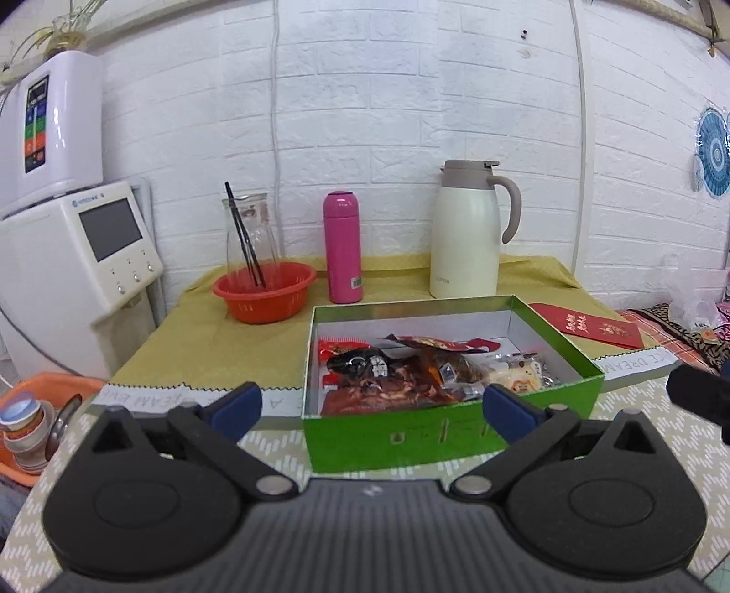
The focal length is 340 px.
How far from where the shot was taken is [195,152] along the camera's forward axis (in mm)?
557

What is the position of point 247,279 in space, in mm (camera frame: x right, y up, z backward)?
(-212, 38, -536)

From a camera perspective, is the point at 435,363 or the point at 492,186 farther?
the point at 492,186

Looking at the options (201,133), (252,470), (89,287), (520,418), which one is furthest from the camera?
(201,133)

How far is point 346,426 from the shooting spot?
0.241 m

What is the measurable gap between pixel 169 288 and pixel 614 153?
1.081m

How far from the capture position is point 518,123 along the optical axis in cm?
58.4

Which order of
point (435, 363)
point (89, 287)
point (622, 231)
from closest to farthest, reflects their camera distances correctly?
point (435, 363) < point (89, 287) < point (622, 231)

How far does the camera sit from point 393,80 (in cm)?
54.1

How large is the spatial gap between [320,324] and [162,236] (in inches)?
18.05

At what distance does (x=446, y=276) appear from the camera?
0.593 m

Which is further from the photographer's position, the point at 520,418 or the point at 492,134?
the point at 492,134

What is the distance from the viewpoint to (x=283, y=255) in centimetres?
65.7

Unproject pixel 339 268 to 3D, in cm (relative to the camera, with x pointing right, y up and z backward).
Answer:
(-6.3, 6.0, -58.7)

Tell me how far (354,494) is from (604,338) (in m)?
0.536

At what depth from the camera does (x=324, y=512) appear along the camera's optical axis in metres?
0.052

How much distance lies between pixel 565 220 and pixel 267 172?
644mm

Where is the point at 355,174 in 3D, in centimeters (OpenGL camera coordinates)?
(-3.9, 24.1, -61.0)

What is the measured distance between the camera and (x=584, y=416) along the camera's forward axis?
10.94 inches

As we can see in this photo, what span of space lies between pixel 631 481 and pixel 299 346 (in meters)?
0.446

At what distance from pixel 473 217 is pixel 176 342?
0.525m

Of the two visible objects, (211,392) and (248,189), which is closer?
(211,392)

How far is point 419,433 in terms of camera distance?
0.825 ft
